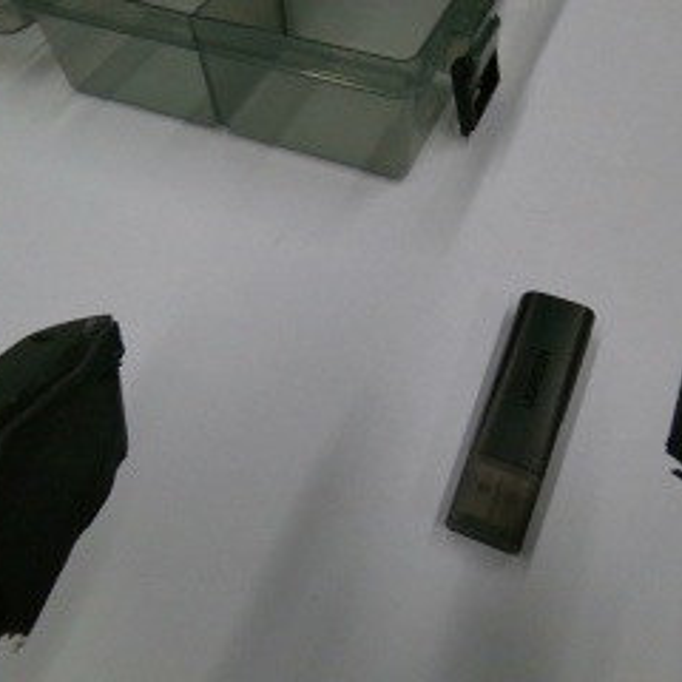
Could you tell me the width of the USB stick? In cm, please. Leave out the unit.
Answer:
1.5
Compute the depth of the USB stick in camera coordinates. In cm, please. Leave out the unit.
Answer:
13.7
